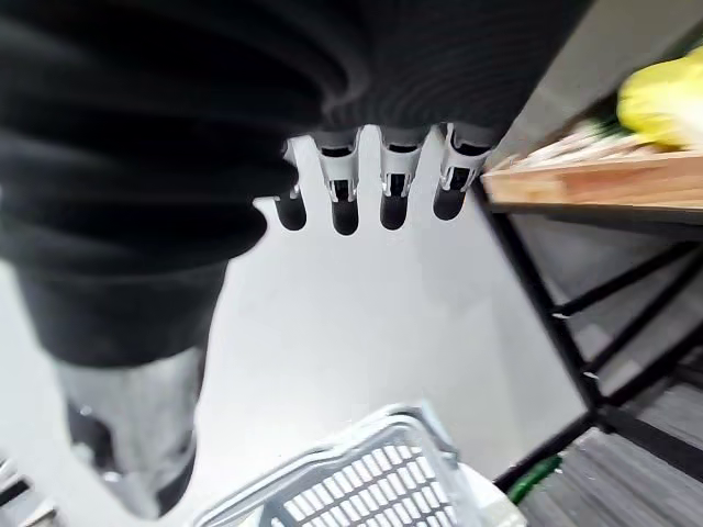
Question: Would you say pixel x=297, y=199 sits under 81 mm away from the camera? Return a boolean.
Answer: False

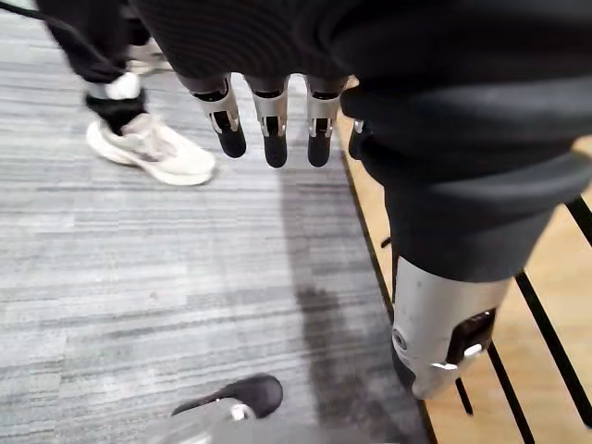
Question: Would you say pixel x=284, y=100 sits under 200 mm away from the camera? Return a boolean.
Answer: True

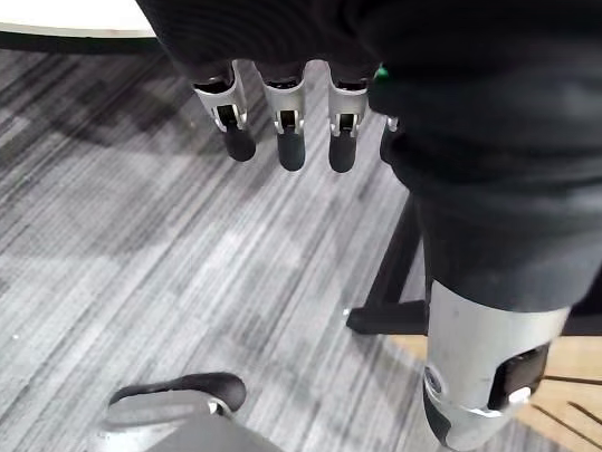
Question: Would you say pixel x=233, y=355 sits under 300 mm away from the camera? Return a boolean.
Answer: False

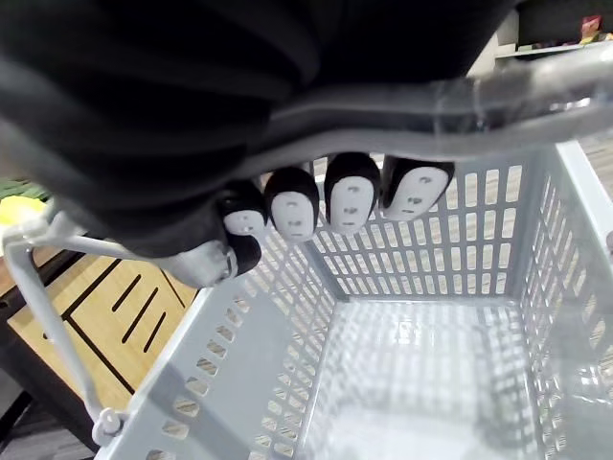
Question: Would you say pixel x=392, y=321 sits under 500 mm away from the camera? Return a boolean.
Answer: True

